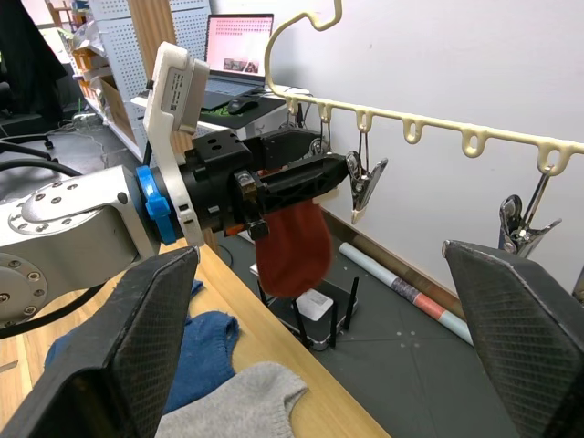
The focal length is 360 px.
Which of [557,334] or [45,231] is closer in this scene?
[557,334]

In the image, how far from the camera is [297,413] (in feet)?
1.051

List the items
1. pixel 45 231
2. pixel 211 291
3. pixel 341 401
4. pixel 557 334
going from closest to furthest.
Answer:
pixel 557 334 → pixel 45 231 → pixel 341 401 → pixel 211 291

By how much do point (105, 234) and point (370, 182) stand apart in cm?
17.0

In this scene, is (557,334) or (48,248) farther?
(48,248)

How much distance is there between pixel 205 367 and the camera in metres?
0.357

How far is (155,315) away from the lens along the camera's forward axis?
0.243ft

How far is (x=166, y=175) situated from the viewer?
0.674 feet

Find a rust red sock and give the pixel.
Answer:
(294, 245)

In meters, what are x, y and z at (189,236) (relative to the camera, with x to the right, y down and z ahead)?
(-0.062, 0.012, 0.216)

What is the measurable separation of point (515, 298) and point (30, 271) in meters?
0.218

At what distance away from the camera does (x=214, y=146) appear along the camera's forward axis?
224mm

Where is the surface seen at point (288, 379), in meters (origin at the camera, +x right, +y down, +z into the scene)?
(-0.003, 0.156, 0.343)

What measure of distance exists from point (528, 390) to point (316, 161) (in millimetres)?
183

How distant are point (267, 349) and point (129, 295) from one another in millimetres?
330

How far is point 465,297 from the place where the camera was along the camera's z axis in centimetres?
9.7

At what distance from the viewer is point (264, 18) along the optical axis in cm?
125.1

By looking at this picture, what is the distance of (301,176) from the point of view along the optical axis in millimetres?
232
